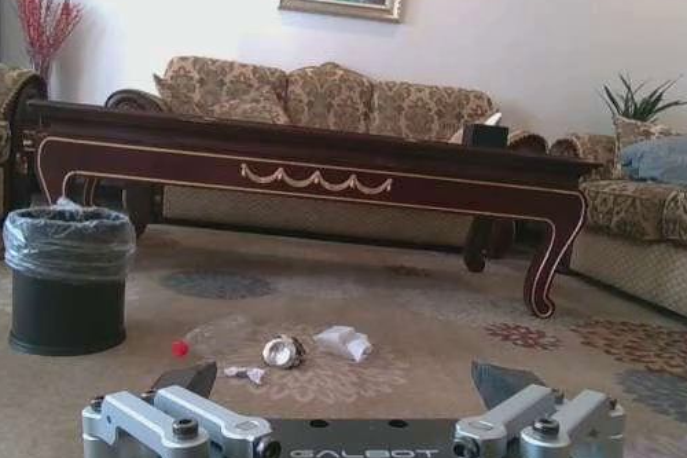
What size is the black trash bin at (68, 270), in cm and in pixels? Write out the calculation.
Actual size ≈ 32.7 cm
Opposite edges: (68, 202), (68, 354)
Apparent size = 354 - 202 = 152 px
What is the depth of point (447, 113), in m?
3.314
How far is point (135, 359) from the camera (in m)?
1.062
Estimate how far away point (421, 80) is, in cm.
361.6
